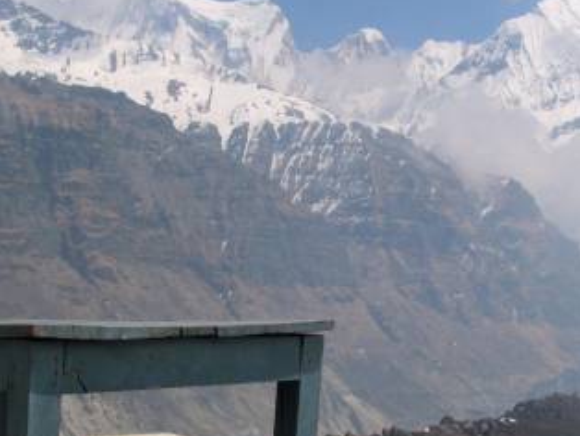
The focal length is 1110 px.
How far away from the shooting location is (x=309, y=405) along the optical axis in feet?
10.4

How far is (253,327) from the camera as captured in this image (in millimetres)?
2953

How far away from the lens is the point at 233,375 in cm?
297

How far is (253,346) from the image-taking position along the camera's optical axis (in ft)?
9.93

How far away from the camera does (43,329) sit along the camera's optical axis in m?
2.52

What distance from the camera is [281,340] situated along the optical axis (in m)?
3.10

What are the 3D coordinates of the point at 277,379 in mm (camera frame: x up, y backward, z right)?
(-451, -3086, -31)

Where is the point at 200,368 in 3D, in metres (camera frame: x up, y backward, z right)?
(-0.39, -2.89, -0.23)

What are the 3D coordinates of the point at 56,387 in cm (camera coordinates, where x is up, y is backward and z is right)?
(-39, -258, -53)

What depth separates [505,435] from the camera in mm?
62636

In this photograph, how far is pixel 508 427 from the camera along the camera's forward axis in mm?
64531

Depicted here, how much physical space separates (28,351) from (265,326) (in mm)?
652

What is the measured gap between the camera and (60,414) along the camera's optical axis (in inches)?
104
